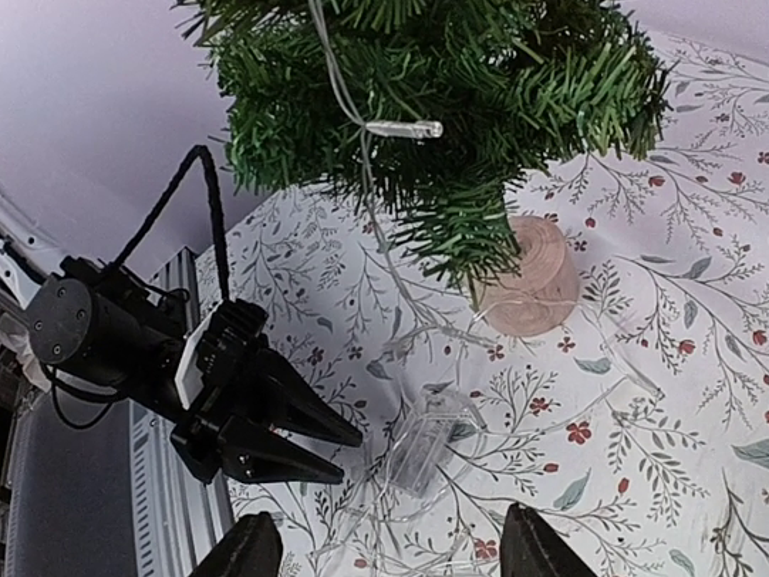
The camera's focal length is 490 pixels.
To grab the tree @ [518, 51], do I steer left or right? Right, I think.
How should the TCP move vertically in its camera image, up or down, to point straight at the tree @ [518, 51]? Up from the camera's view.
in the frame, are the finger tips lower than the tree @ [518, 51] Yes.
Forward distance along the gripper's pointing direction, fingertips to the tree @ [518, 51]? Estimated 134 mm.
